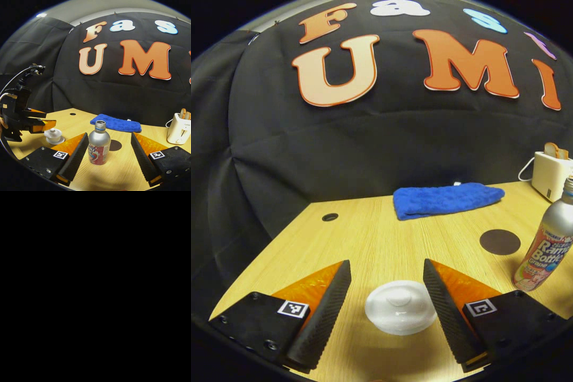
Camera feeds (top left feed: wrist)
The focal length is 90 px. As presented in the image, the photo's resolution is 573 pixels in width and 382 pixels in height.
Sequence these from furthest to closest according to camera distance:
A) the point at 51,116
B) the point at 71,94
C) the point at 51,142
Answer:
the point at 71,94 > the point at 51,116 > the point at 51,142

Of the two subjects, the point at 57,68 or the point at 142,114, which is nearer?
the point at 142,114

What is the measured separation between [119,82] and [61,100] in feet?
2.35

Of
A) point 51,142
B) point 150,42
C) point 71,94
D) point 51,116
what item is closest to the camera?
point 51,142

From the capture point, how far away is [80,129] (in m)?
0.46

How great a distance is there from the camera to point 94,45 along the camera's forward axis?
0.66 metres

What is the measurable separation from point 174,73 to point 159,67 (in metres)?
0.11

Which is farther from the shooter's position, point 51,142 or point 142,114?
point 142,114

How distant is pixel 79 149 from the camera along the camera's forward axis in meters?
0.09

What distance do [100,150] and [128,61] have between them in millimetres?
558

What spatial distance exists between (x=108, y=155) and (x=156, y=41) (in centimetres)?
77.6

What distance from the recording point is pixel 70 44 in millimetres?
870

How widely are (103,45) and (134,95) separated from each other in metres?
0.53

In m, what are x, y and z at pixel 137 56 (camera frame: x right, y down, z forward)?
(0.256, -0.289, 0.450)

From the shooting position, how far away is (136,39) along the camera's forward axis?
1.426 ft

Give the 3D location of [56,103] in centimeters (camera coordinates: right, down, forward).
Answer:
(-48.8, 11.3, 99.3)

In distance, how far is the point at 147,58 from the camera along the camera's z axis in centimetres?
41.2

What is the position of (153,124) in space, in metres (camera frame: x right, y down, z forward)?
(0.392, 0.230, 0.459)

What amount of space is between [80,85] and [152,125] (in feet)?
2.34

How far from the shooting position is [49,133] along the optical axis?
292 mm

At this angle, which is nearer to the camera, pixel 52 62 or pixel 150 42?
pixel 150 42

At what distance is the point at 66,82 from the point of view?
908 millimetres

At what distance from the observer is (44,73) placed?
880mm
